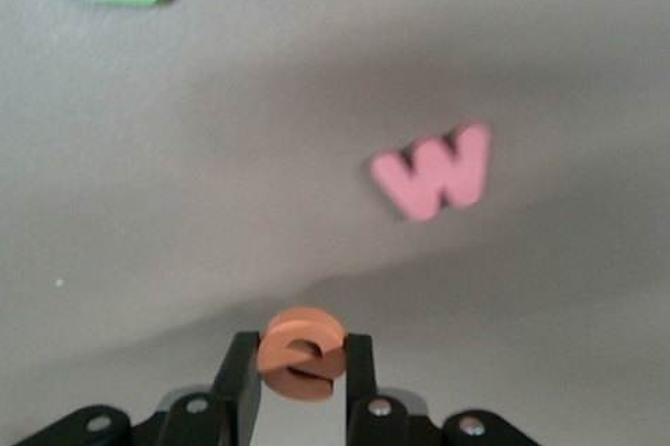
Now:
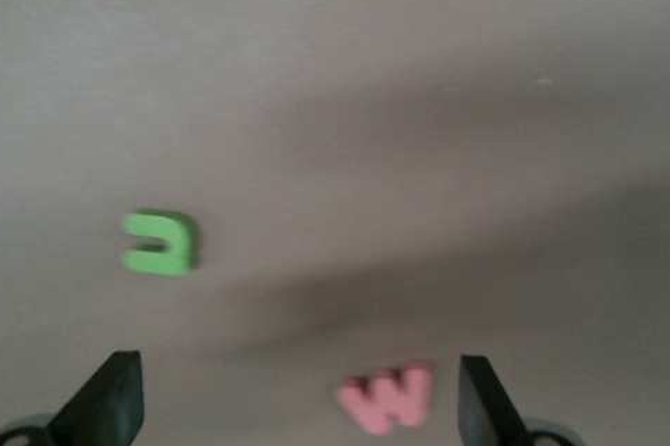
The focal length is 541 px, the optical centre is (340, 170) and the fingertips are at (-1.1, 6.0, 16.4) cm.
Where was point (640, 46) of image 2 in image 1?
out of view
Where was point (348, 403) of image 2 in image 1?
[388, 180]
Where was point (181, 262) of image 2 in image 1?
out of view
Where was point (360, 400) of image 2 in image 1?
[403, 175]
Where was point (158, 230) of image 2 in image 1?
out of view
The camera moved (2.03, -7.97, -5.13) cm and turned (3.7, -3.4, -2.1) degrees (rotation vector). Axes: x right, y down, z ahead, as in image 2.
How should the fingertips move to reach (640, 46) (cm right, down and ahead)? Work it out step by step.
Match in image 1: out of view, so can't triangulate
Depth ≈ 19.1 cm
Right of the camera = (x - centre x) * depth / focal length = (640 - 340) * 19.1 / 541 = 10.6 cm
Down from the camera = (y - centre y) * depth / focal length = (46 - 170) * 19.1 / 541 = -4.4 cm
From the fingertips = (right, down, depth) - fingertips = (10.6, -4.4, 19.1) - (-1.1, 6.0, 16.4) = (11.7, -10.4, 2.7) cm
Is that point where the fingertips would close? no
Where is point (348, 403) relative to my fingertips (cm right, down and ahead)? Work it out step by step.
Match in image 1: (388, 180)
Lens distortion: small
With the camera's turn undone = (388, 180) rotated by (-3.7, 3.4, 2.1) degrees = (420, 218)
Disparity in y = 218 - 403 = -185 px
Pixels from centre = 218 - 170 = 48 px
Depth = (focal length * move down - pixels from centre * move ahead) / disparity = (541 * (-7.97) - 48 * (-5.13)) / (-185) = (-4311.77 - (-246.24)) / (-185) = -4065.53 / (-185) = 22.0 cm
Right of the camera = (x - centre x) * depth / focal length = (348 - 340) * 22.0 / 541 = 0.3 cm
Down from the camera = (y - centre y) * depth / focal length = (403 - 170) * 22.0 / 541 = 9.5 cm
From the fingertips = (right, down, depth) - fingertips = (0.3, 9.5, 22.0) - (-1.1, 6.0, 16.4) = (1.4, 3.5, 5.6) cm
Is that point where the fingertips would close? no
